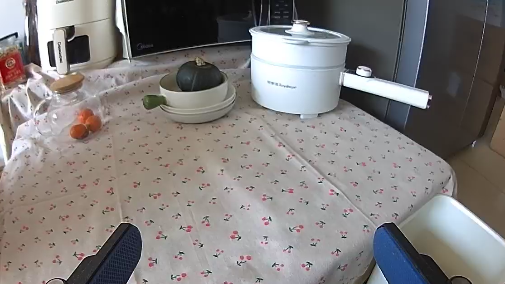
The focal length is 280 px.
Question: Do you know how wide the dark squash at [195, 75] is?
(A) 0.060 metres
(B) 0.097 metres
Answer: B

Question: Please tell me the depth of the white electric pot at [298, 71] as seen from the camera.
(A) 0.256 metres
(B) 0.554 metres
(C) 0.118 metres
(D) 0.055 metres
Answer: B

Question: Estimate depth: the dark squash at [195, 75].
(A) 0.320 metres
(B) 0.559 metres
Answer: B

